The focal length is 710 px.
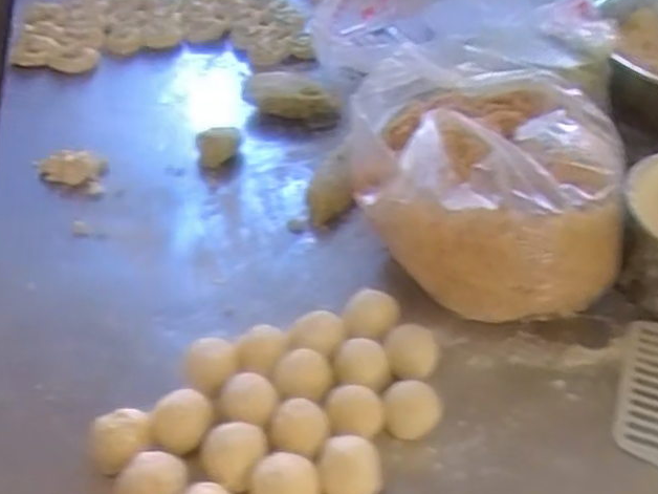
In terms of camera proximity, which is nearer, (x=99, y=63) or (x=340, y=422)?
(x=340, y=422)

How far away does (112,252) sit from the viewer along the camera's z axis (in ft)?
2.26

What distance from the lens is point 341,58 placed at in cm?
85.7

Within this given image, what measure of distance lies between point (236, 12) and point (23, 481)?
0.72 metres

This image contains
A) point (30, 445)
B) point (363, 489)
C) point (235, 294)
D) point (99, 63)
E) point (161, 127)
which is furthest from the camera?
point (99, 63)

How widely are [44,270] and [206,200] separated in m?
0.17

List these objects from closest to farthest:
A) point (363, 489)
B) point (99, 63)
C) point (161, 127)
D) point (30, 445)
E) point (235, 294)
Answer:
point (363, 489) → point (30, 445) → point (235, 294) → point (161, 127) → point (99, 63)

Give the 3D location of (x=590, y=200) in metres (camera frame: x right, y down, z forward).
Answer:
(0.218, -0.039, 0.572)

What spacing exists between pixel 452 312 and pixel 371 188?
0.13 m

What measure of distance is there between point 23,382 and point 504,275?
39.1cm

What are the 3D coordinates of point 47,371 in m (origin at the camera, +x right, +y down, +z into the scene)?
(-0.223, 0.099, 0.584)

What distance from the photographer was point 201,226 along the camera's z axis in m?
0.72

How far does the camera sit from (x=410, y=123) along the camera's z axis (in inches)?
27.66

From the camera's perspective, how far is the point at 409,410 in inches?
20.61

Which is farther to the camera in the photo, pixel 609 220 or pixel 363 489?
pixel 609 220

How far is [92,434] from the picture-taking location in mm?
511

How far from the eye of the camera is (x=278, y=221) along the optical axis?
28.43 inches

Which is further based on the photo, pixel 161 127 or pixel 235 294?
pixel 161 127

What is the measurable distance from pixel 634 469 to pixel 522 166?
25.6 cm

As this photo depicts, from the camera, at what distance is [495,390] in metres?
0.56

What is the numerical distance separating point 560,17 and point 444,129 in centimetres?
29.1

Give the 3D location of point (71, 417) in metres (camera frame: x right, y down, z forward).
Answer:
(-0.192, 0.128, 0.549)

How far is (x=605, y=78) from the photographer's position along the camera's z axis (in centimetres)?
77.5
